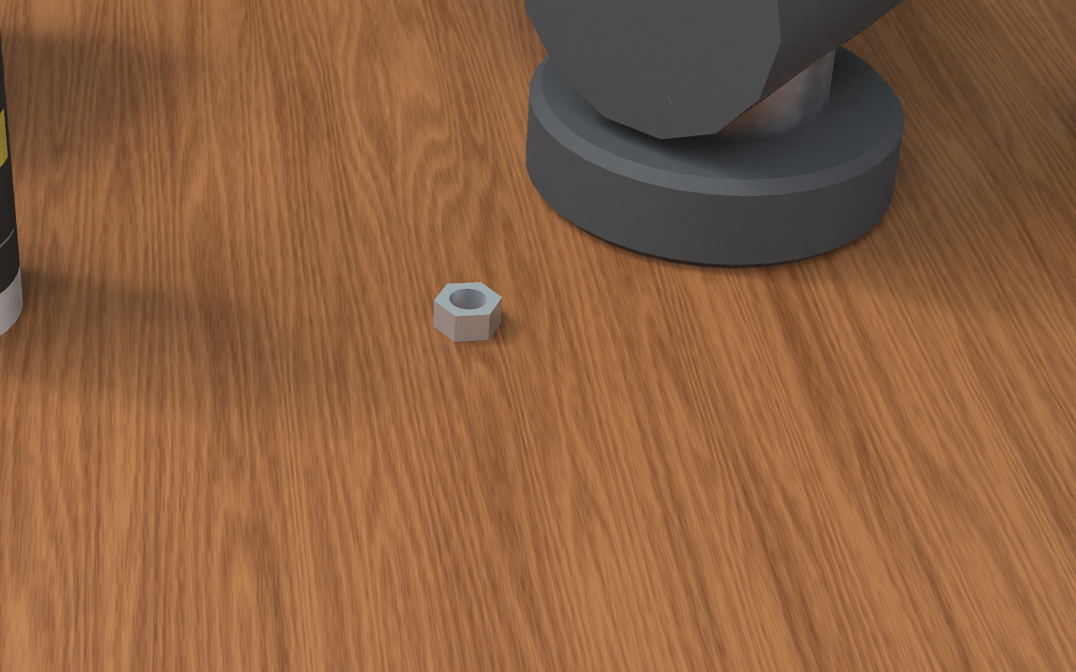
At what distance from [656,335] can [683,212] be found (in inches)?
1.88

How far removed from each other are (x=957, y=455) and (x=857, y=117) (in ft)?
0.51

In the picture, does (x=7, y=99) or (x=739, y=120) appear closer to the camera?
(x=739, y=120)

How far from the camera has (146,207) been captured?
31.68 inches

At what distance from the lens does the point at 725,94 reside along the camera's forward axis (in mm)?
753

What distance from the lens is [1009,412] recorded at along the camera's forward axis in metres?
0.73

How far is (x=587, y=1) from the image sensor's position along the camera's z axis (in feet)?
2.53

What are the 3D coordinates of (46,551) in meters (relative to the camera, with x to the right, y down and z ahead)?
(-0.137, 0.060, 0.649)

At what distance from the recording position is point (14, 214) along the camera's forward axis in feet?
2.40

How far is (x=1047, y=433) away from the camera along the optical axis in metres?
0.72

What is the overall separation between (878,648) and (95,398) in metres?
0.25

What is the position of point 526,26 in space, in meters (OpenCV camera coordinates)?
(-0.005, -0.125, 0.937)

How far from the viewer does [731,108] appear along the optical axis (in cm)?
75.4

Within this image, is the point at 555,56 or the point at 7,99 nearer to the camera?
the point at 555,56

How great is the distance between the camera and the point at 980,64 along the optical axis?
3.053 ft

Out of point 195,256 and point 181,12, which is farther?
point 181,12

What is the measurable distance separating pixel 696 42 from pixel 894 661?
0.737ft

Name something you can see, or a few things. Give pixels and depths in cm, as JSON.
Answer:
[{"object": "nut", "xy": [467, 312], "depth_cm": 74.2}]
